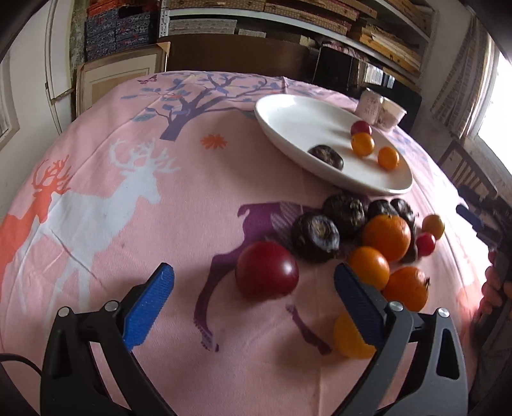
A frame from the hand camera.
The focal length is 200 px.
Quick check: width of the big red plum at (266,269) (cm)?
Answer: Around 3.7 cm
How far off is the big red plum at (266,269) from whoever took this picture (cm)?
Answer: Around 10.3 cm
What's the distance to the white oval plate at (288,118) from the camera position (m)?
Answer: Around 0.289 m
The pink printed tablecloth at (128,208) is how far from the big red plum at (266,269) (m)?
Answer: Around 0.128 m
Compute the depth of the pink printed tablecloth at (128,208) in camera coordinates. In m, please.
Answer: Around 0.147 m
